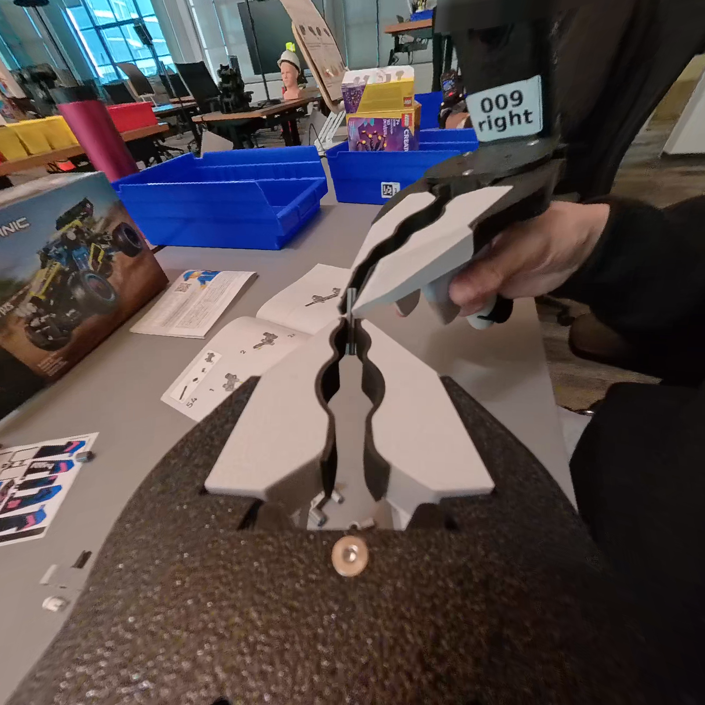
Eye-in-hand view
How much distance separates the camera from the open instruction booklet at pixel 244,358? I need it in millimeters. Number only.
277
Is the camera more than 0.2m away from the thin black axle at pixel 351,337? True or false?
false
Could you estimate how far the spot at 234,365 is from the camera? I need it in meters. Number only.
0.274
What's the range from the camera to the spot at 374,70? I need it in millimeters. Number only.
529
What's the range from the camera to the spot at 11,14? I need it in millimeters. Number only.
4212
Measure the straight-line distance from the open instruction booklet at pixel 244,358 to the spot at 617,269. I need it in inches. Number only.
11.8
